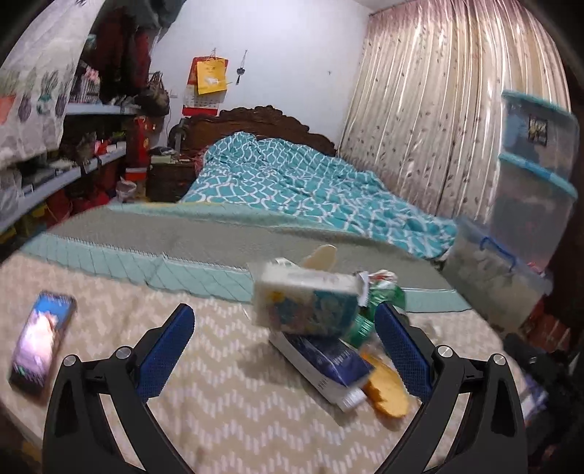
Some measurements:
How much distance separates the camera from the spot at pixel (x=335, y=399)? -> 19.1 cm
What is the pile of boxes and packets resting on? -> The patterned bed cover
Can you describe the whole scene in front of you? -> You are looking at a bedroom with a bed that has a dark carved wooden headboard and a teal patterned cover at its far end. A pile of mixed items, including boxes and packets, sits on the patterned spread in the middle, and a phone lies to the left. Long curtains and stacked clear plastic bins are on the right, and cluttered shelves are on the left.
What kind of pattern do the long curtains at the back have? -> The curtains have a pattern of vertical stripes.
